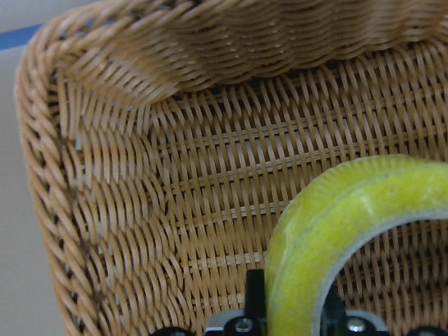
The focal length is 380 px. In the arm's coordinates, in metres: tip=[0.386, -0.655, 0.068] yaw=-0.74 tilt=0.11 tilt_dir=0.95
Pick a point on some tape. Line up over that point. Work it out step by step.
Tape: pixel (364, 197)
Going straight down, the gripper lands at: (287, 295)
Gap right in the picture ≈ 0.026 m
Gap up in the picture ≈ 0.044 m
Picture right, in the arm's axes = (cos(yaw), sin(yaw)) = (cos(-0.74), sin(-0.74)) = (0.738, -0.674)
Picture up, in the arm's axes = (-sin(yaw), cos(yaw)) = (0.674, 0.738)
Move = gap right * picture right + gap up * picture up = 0.026 * (0.738, -0.674) + 0.044 * (0.674, 0.738) = (0.049, 0.015) m
Goal = tip + move = (0.386, -0.655) + (0.049, 0.015) = (0.435, -0.640) m
Length of the move = sqrt(0.049^2 + 0.015^2) = 0.051 m
Lined up to begin with (within 0.02 m)? 0.051 >= 0.02, so no
